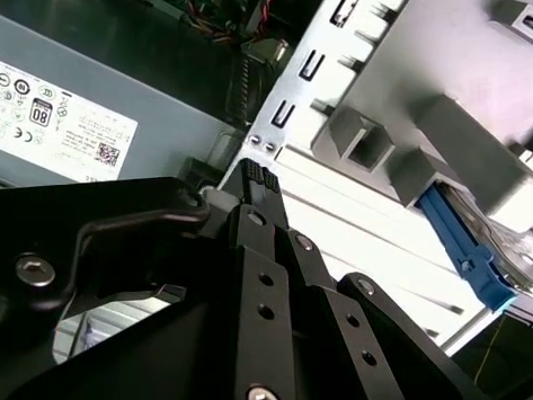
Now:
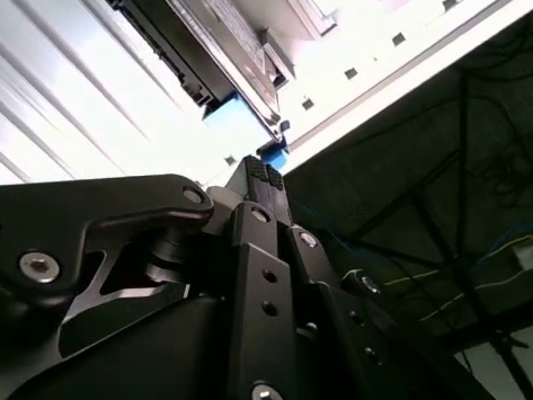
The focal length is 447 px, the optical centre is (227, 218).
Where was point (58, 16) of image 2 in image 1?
[330, 239]
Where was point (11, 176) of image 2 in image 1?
hidden
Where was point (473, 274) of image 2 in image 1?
out of view
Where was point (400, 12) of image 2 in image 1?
out of view
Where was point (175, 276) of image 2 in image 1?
moved
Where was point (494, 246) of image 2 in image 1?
out of view
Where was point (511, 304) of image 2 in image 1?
out of view
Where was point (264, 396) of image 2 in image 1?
on the gripper
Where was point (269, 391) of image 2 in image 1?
on the gripper
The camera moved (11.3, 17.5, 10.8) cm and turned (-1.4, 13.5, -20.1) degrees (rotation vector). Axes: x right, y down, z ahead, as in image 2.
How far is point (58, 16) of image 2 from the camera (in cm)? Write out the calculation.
Match in image 1: (330, 239)
Lens distortion: small
With the camera's turn undone = (330, 239) rotated by (1.4, -13.5, 20.1) degrees = (214, 243)
Shift in y = 243 − 16 = 227 px
Pixels from centre = 243 − 218 = 25 px
Depth = (focal length × move down − pixels from centre × move ahead) ÷ shift = (447 × 17.5 − 25 × 10.8) ÷ 227 = (7822.5 − 270) ÷ 227 = 7552.5 ÷ 227 = 33.3 cm
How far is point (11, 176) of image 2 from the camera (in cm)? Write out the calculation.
Match in image 1: hidden, so can't triangulate
Depth ≈ 40.7 cm
